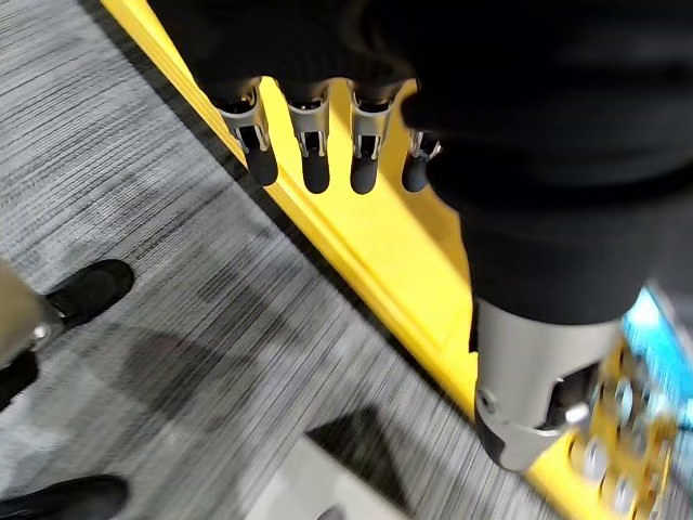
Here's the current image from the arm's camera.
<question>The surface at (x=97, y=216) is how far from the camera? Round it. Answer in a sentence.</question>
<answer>The estimated depth of the surface at (x=97, y=216) from the camera is 19 inches.</answer>
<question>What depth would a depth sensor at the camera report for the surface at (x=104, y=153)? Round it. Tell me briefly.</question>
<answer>The depth at the surface at (x=104, y=153) is 20 inches.</answer>
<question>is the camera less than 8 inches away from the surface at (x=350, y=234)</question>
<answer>No.</answer>
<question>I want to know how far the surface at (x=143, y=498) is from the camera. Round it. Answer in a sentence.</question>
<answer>The distance from the camera to the surface at (x=143, y=498) is 18 inches.</answer>
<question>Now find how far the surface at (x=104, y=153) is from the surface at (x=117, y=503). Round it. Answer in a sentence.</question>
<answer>The surface at (x=117, y=503) and the surface at (x=104, y=153) are 20 inches apart.</answer>
